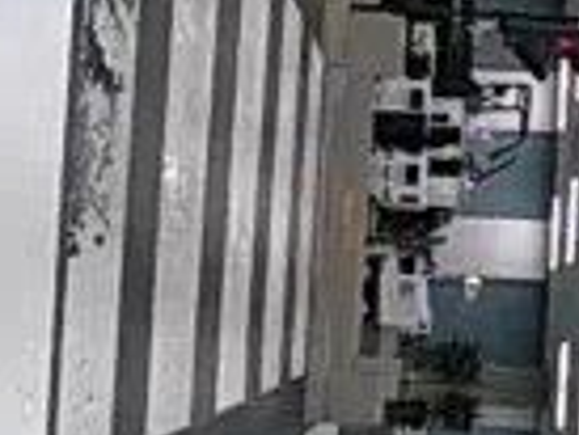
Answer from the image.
### Camera distance of point (505, 373)? I need it in meters. Round it. Reply in plain English.
Roughly 12.9 m from the viewpoint.

### Can you measure point (500, 247) to point (150, 373)? I need it in meters. Round it. Reply in plain English.
I get 10.4 m.

### Taking depth into account, what's the distance between point (437, 44) and point (255, 365)? I need it in meters. Round it. Reply in plain English.
5.8 m or so.

### In this photo, does point (154, 280) lie less than 6.8 m from the point the shot was taken from? (Y/N)
Y.

### What's the camera's distance to point (500, 247)? I need it in meters. Round it. Reply in plain English.
13.0 m from the camera.

### Determine whether point (302, 23) is located at a distance greater than 3.1 m from the camera. (Y/N)
Y.

### I want to know how far point (255, 365) is from the camera. I need it in meters. Round it. Reply in plain English.
Roughly 4.8 m.

### what depth is point (150, 373) at
I need it in meters. Round it. Reply in plain English.
About 3.2 m.

